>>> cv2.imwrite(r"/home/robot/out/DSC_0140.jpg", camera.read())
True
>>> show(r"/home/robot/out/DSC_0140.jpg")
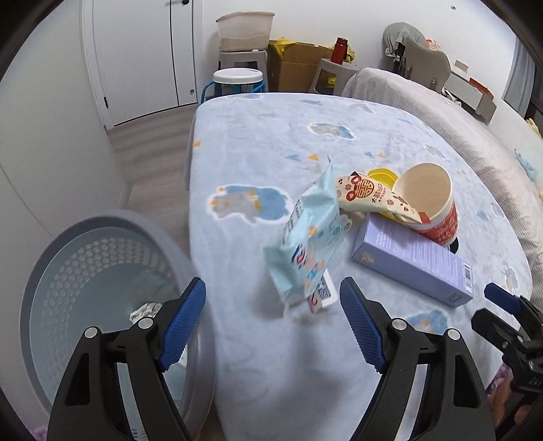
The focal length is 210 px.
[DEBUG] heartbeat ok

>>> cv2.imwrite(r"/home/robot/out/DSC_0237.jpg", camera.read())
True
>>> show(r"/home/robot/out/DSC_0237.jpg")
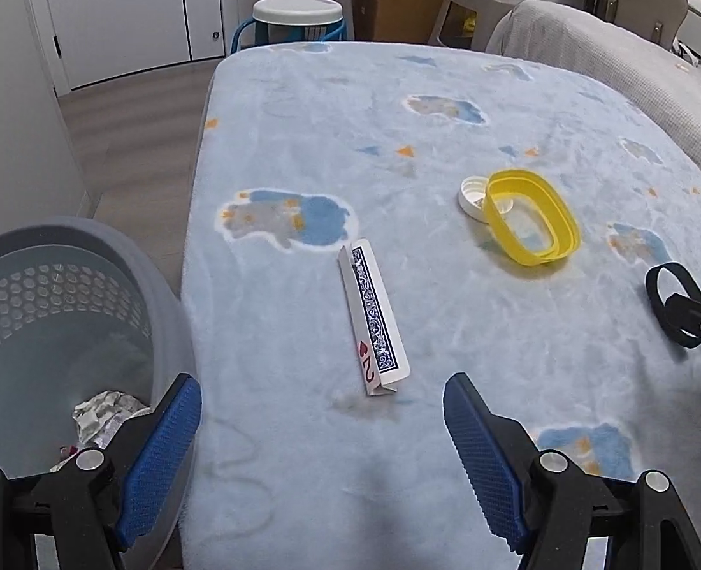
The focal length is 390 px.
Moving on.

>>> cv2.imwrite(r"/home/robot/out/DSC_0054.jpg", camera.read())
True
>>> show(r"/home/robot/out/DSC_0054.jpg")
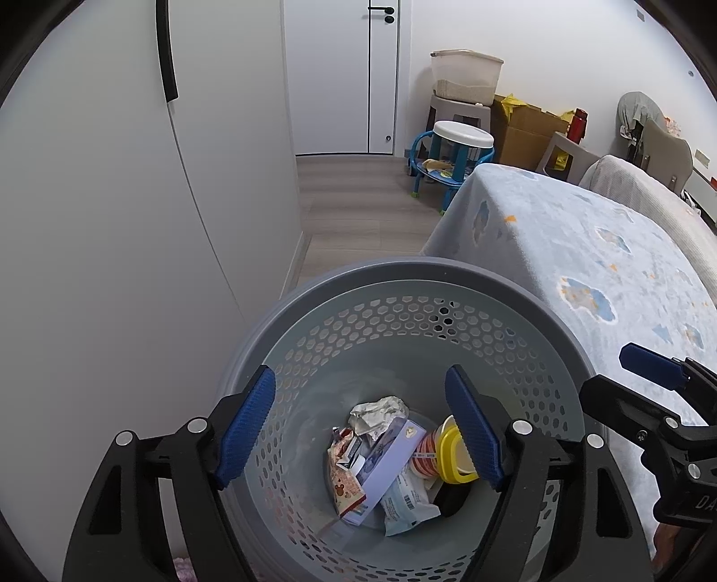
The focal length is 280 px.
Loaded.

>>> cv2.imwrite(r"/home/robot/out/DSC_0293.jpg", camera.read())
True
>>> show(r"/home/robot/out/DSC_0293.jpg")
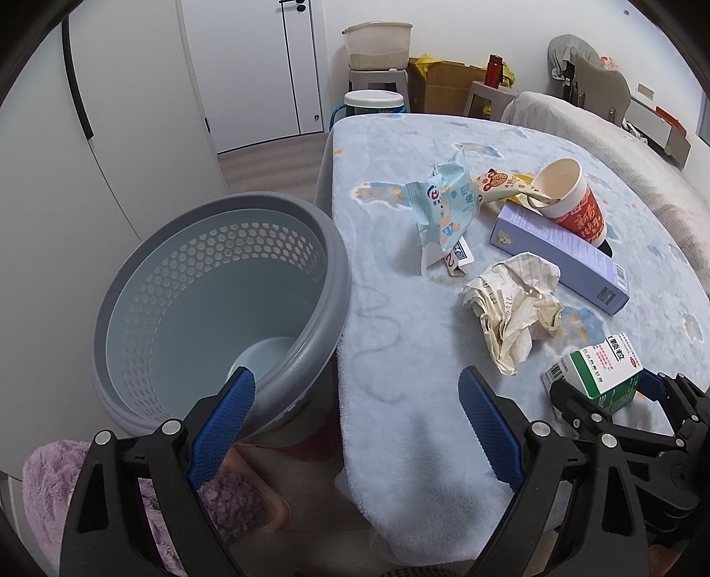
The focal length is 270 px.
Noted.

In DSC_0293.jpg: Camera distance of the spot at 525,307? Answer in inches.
6 inches

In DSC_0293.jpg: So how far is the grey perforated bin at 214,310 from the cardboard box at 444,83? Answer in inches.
60 inches

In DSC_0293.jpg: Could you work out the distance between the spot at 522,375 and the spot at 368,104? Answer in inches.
44 inches

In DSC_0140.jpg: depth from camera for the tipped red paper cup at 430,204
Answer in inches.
6 inches

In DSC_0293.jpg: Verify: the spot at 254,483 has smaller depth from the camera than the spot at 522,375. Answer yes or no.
no

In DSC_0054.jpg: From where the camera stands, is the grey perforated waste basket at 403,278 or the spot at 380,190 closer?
the grey perforated waste basket at 403,278

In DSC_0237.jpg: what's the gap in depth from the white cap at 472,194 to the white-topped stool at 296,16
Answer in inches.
23 inches

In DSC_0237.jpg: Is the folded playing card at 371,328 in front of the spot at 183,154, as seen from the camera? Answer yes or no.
yes

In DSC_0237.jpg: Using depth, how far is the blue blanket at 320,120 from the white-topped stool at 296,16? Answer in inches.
31 inches

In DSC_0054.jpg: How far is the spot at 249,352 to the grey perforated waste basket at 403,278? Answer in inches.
5 inches

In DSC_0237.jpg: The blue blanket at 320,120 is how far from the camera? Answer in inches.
13 inches

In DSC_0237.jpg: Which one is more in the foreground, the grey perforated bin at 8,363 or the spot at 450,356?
the spot at 450,356

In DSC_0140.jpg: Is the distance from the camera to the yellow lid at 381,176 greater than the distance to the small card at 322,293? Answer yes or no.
yes

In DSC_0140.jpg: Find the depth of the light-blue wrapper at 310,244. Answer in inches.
5 inches

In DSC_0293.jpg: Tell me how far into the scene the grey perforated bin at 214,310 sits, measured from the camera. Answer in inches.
14 inches

